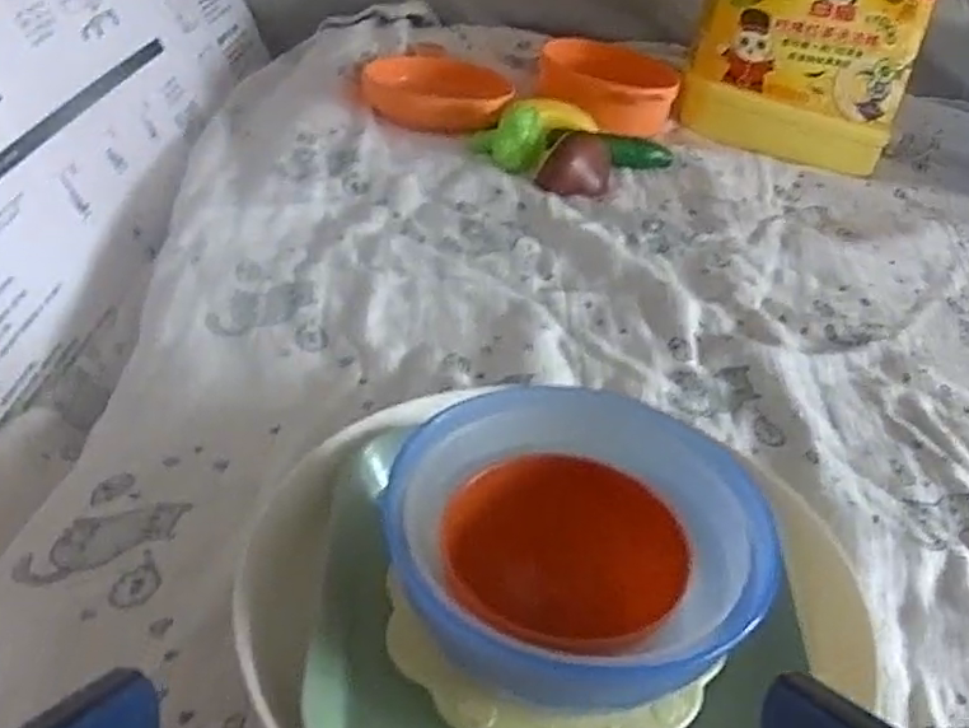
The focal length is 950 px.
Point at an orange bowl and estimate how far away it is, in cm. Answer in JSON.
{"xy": [562, 550], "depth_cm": 24.4}
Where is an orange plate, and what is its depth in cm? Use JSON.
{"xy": [432, 88], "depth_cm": 55.4}
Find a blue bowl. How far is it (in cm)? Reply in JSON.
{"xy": [575, 665], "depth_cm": 20.7}
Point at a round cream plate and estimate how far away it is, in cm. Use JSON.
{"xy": [836, 601], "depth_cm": 26.8}
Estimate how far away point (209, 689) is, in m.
0.24
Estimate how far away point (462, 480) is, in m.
0.25
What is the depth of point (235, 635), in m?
0.24
